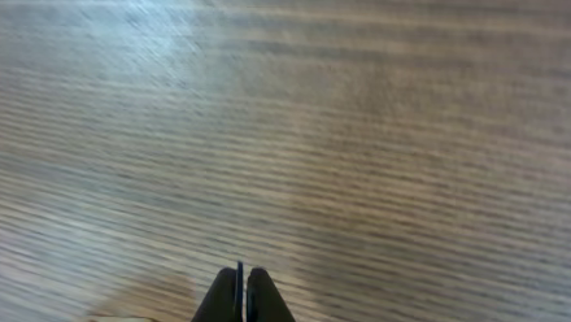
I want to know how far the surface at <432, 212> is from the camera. 10.8 cm
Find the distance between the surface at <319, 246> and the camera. 11.7 cm
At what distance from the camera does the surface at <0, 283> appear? 15.0 cm
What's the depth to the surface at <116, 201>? 12.8 cm
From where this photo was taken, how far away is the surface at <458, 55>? 9.7 cm
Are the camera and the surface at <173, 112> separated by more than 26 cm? no
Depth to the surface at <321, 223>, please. 11.5 cm
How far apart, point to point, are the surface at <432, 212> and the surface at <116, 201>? 9.1 cm
